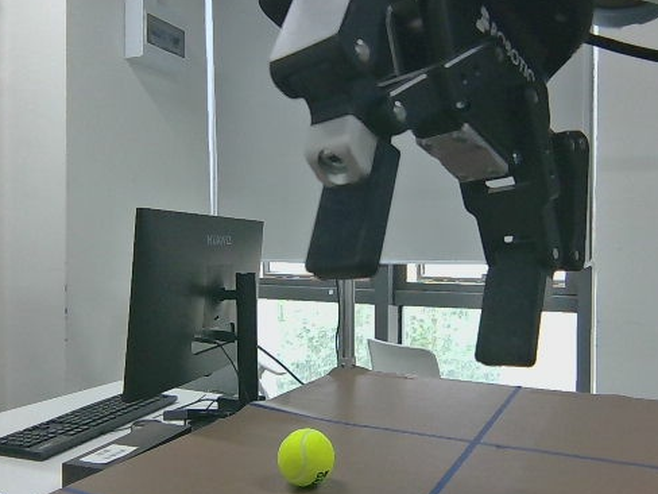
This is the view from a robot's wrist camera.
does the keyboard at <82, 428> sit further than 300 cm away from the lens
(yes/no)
no
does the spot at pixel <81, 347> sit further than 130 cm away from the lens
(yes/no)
yes
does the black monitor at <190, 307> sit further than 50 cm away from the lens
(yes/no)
yes
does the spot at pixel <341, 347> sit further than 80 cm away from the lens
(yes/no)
yes
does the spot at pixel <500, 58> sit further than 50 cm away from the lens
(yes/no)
no
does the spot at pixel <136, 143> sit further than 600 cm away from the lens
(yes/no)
no
